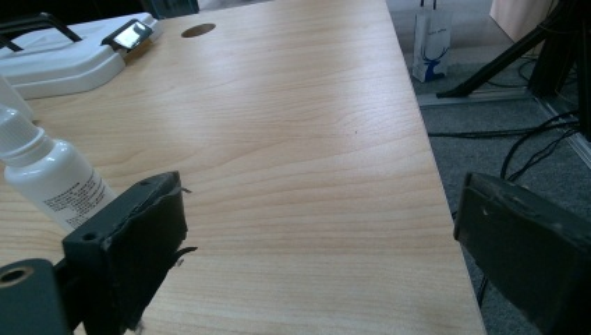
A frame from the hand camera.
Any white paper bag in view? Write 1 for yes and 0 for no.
1
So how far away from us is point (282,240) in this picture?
143 mm
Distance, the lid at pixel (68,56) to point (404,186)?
382 mm
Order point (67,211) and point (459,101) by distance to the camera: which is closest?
point (67,211)
